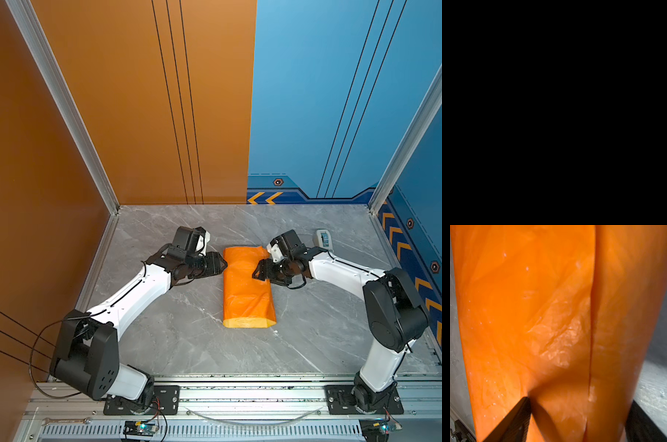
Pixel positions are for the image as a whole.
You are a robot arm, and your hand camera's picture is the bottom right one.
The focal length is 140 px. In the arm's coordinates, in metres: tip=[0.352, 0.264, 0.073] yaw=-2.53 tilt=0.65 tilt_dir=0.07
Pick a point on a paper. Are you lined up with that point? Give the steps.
Paper: pixel (532, 289)
Where the gripper would land if lowered vertically: (575, 403)
Gap right in the image ~ -0.010 m
Gap up in the image ~ 0.069 m
Image right, in the arm's axes = (cos(yaw), sin(yaw)) = (cos(-2.53), sin(-2.53)) = (-0.819, -0.574)
Image up, in the arm's axes = (-sin(yaw), cos(yaw)) = (0.574, -0.819)
Move = gap right * image right + gap up * image up = -0.010 * (-0.819, -0.574) + 0.069 * (0.574, -0.819) = (0.048, -0.051) m
Goal = tip + move = (0.352, 0.264) + (0.048, -0.051) = (0.400, 0.213) m
Distance to move = sqrt(0.048**2 + (-0.051)**2) = 0.070 m
Lined up (within 0.02 m)? 0.070 >= 0.02, so no
